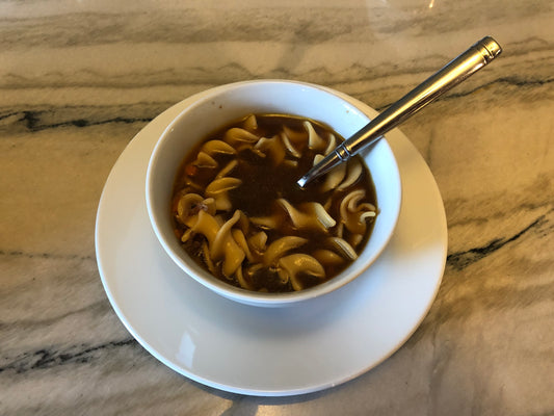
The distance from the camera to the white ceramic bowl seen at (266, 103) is 33.4 cm.
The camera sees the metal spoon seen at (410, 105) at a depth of 29.6 cm.
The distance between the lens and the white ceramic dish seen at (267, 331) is 28.5 cm.
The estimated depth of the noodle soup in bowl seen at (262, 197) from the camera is 32.2 cm.
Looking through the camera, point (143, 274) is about 29.5 cm away.
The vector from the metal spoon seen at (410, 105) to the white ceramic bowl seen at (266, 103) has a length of 8.0 cm.
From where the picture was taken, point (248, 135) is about 33.7 cm away.
